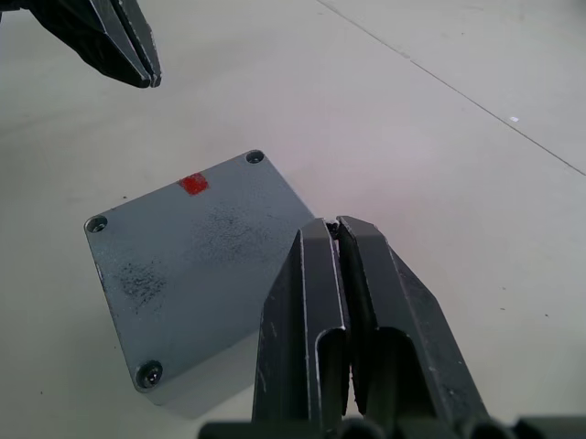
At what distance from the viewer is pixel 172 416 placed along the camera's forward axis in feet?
0.47

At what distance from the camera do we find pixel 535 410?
0.15 metres

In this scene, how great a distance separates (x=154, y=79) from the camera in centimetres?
13.1

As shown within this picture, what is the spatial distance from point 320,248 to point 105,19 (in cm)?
11.1

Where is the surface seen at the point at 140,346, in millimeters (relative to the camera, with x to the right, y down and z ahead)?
(-50, 42, 114)

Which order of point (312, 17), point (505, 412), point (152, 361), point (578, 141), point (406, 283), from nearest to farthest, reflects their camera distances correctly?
point (406, 283) → point (152, 361) → point (505, 412) → point (578, 141) → point (312, 17)

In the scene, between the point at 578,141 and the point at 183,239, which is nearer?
the point at 183,239

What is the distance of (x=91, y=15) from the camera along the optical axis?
11.7 cm

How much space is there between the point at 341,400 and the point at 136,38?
13.5 cm

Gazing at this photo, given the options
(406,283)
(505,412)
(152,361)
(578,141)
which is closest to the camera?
(406,283)

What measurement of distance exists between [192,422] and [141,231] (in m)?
0.08

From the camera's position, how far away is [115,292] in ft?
0.41

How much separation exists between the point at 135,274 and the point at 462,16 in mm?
420

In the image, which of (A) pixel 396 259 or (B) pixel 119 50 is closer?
(A) pixel 396 259

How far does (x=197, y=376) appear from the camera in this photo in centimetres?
11.0

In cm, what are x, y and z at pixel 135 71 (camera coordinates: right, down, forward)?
(-5.7, -5.3, 12.6)

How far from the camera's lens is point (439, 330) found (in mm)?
62

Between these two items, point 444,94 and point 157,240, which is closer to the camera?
point 157,240

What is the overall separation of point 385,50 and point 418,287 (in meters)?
0.32

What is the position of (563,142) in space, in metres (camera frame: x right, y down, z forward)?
(0.194, -0.054, 0.248)

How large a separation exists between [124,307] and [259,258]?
0.05 m

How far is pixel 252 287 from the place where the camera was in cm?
12.3

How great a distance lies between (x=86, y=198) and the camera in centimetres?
22.3
